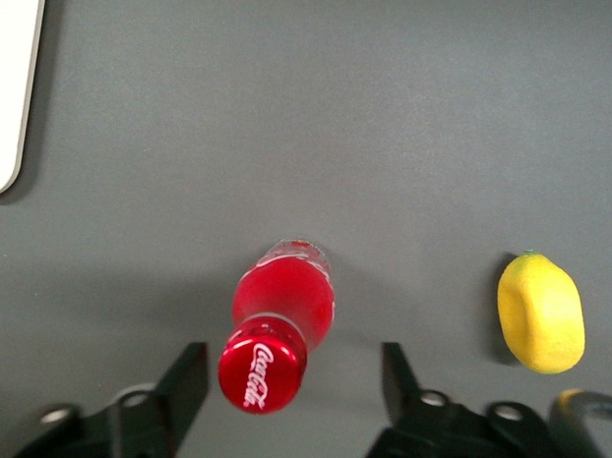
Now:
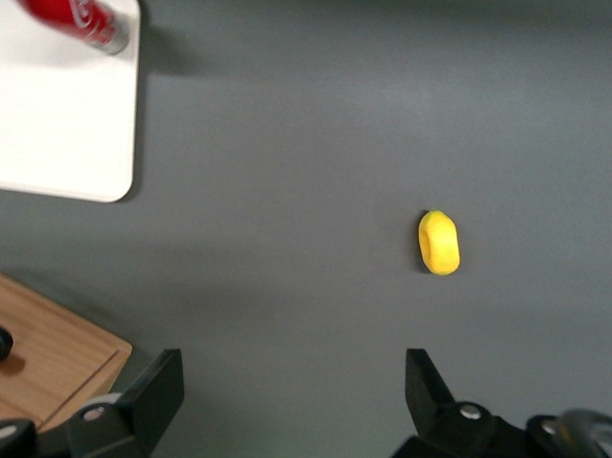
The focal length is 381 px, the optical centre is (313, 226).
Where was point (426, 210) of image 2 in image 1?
[514, 253]
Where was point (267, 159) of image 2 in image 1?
[247, 149]
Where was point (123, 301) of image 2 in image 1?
out of view
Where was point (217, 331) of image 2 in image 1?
hidden
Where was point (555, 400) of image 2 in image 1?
out of view
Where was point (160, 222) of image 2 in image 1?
[61, 241]
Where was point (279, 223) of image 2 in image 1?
[260, 258]
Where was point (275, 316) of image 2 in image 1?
[239, 421]
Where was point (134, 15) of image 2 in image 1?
out of view
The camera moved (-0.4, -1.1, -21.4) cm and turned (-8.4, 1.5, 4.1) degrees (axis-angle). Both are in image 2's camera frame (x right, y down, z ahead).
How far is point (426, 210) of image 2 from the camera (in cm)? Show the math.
Same point in image 1: (514, 253)
Lens distortion: small
Corrected for the turn = (514, 253) rotated by (8.4, -1.5, -4.1) degrees = (501, 183)
Parallax in x = 501 − 426 = 75 px
Pixels from centre = 501 − 313 = 188 px
Depth = (focal length × move right − pixels from centre × move ahead) ÷ parallax = (381 × (-0.4) − 188 × (-21.4)) ÷ 75 = (-152.4 − (-4023.2)) ÷ 75 = 3870.8 ÷ 75 = 51.6 cm
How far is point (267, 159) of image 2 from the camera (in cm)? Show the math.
Same point in image 1: (247, 149)
Lens distortion: small
Corrected for the turn = (247, 149) rotated by (8.4, -1.5, -4.1) degrees = (226, 94)
Parallax in y = 94 − 159 = -65 px
Pixels from centre = 94 − 226 = -132 px
Depth = (focal length × move down − pixels from centre × move ahead) ÷ parallax = (381 × (-1.1) − (-132) × (-21.4)) ÷ (-65) = (-419.1 − 2824.8) ÷ (-65) = -3243.9 ÷ (-65) = 49.9 cm
